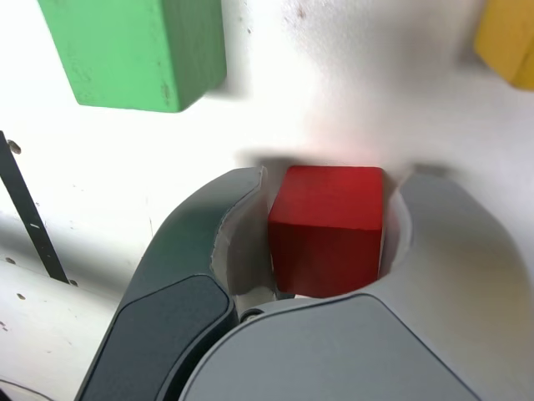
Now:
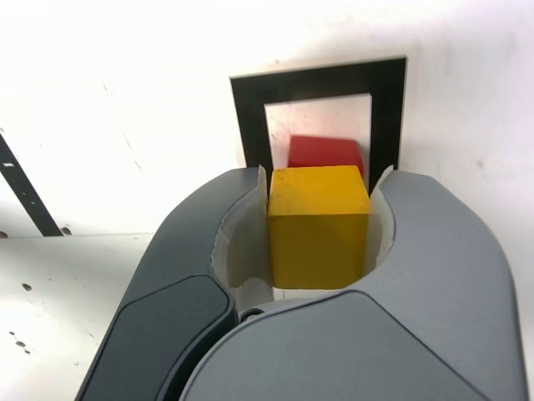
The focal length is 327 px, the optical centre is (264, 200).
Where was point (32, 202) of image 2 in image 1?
[49, 255]
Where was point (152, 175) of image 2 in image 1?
hidden
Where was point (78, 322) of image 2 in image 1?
[60, 333]
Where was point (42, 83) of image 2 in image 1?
[90, 194]
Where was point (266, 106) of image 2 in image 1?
[297, 291]
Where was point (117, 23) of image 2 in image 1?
[181, 190]
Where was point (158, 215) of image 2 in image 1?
hidden
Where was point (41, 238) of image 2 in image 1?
[47, 277]
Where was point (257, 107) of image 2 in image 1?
[288, 289]
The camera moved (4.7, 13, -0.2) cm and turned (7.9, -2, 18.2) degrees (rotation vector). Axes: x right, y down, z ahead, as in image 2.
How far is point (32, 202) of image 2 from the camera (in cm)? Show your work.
Same point in image 1: (49, 255)
Lens distortion: small
Without the rotation = (49, 255) rotated by (-7.9, 2, -18.2) degrees = (91, 366)
Shift in y = 366 - 202 = 164 px
Pixels from centre = 366 - 200 = 166 px
Depth = (focal length * move down - pixels from centre * move ahead) / shift = (327 * 13 - 166 * (-0.2)) / 164 = (4251 - (-33.2)) / 164 = 4284.2 / 164 = 26.1 cm
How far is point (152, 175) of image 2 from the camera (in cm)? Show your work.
Same point in image 1: hidden, so can't triangulate
Estimated depth ~ 23.1 cm
